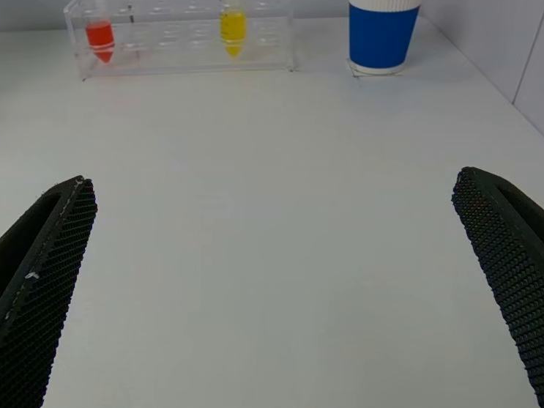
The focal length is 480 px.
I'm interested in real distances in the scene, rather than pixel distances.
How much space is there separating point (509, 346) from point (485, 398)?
0.036 m

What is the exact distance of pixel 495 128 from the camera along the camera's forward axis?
42.6 centimetres

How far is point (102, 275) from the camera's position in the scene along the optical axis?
287 millimetres

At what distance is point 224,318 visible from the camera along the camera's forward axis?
0.263 m

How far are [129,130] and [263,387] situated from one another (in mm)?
281

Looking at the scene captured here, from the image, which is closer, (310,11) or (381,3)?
(381,3)

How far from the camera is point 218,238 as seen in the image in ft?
1.030

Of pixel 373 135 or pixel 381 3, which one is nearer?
pixel 373 135

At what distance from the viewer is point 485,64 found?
0.510 m

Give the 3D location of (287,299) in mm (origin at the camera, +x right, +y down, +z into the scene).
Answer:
(8, 54, 274)

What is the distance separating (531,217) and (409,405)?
0.153 metres

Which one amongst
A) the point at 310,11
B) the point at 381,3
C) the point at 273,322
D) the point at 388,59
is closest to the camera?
the point at 273,322

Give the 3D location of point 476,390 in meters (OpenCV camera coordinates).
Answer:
(0.096, 0.088, 0.232)

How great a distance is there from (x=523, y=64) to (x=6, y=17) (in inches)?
25.39

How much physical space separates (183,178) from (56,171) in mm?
107

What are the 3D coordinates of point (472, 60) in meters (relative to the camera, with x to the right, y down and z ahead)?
(0.217, -0.156, 0.535)

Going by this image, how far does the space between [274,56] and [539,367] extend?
0.491 meters

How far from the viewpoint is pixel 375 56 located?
1.636ft

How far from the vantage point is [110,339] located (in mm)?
250

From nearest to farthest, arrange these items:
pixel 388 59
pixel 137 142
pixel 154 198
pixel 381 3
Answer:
1. pixel 154 198
2. pixel 137 142
3. pixel 381 3
4. pixel 388 59

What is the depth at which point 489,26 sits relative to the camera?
49.6cm

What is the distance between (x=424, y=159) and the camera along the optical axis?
1.275 ft

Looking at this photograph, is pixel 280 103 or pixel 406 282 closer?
pixel 406 282
